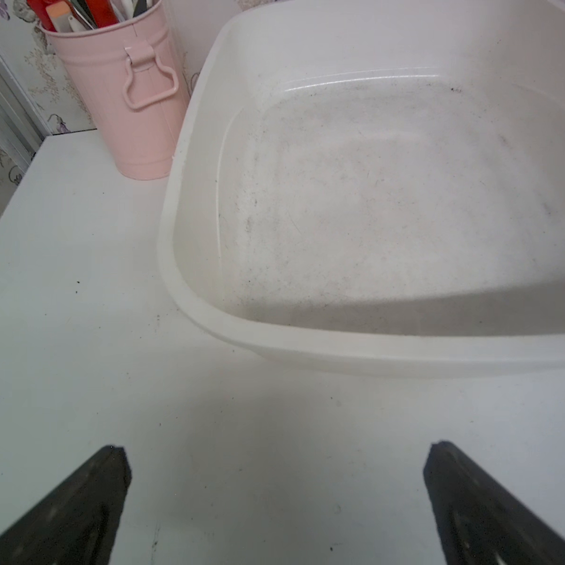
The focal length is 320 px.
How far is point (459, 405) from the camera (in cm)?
16.9
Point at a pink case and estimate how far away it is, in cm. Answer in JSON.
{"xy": [121, 63], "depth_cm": 23.6}
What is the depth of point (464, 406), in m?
0.168
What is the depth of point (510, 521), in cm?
6.3
